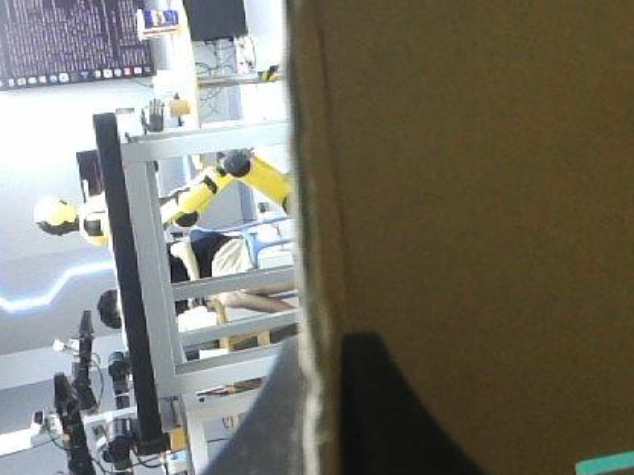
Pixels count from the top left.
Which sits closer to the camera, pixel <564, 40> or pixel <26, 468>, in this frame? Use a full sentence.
Of pixel <564, 40> and pixel <26, 468>, nearest the camera position is pixel <564, 40>.
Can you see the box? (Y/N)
Y
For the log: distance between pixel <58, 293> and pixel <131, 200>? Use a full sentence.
In the real scene, pixel <58, 293> and pixel <131, 200> are separated by 3.48 metres, point to point.
